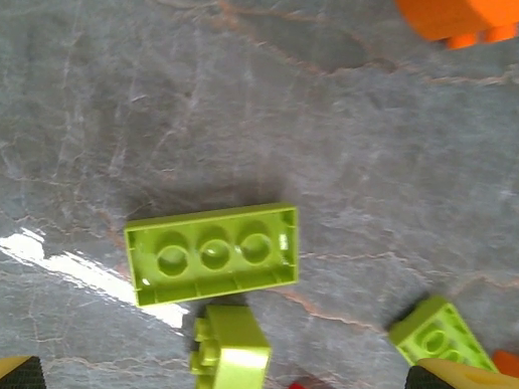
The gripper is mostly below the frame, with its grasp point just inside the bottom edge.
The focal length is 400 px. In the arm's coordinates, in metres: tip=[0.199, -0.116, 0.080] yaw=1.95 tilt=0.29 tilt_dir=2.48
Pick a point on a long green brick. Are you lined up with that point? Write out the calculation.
Long green brick: pixel (211, 253)
Spot straight below the gripper: (185, 275)
Gap right in the image ≈ 0.011 m
Gap up in the image ≈ 0.008 m
Image right, in the arm's axes = (cos(yaw), sin(yaw)) = (cos(1.95), sin(1.95)) = (-0.370, 0.929)
Image up, in the arm's axes = (-sin(yaw), cos(yaw)) = (-0.929, -0.370)
Move = gap right × image right + gap up × image up = 0.011 × (-0.370, 0.929) + 0.008 × (-0.929, -0.370) = (-0.012, 0.007) m
New position = tip + move = (0.199, -0.116) + (-0.012, 0.007) = (0.187, -0.109) m
Length of the move = √((-0.012)² + 0.007²) = 0.014 m
Lined up (within 0.02 m)? 0.014 < 0.02, so yes
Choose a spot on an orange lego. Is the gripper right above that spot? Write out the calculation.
Orange lego: pixel (456, 15)
Spot straight below the gripper: (185, 275)
Gap right in the image ≈ 0.091 m
Gap up in the image ≈ 0.089 m
Image right, in the arm's axes = (cos(yaw), sin(yaw)) = (cos(1.95), sin(1.95)) = (-0.370, 0.929)
Image up, in the arm's axes = (-sin(yaw), cos(yaw)) = (-0.929, -0.370)
Move = gap right × image right + gap up × image up = 0.091 × (-0.370, 0.929) + 0.089 × (-0.929, -0.370) = (-0.116, 0.052) m
New position = tip + move = (0.199, -0.116) + (-0.116, 0.052) = (0.083, -0.064) m
Length of the move = √((-0.116)² + 0.052²) = 0.127 m
Lined up (within 0.02 m)? 0.127 ≥ 0.02, so no
